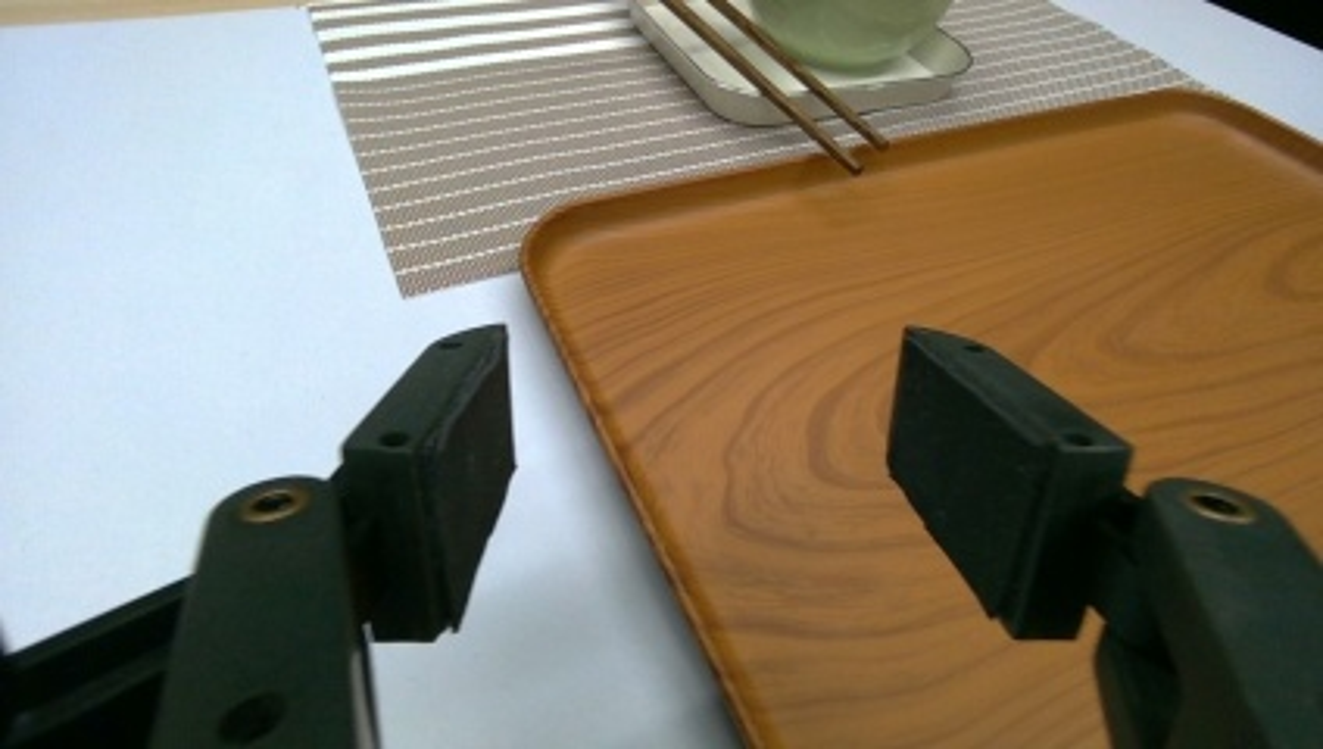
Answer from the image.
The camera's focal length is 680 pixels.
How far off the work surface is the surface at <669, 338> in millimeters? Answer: 0 mm
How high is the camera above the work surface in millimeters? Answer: 154 mm
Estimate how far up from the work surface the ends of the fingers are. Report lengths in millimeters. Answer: 69 mm
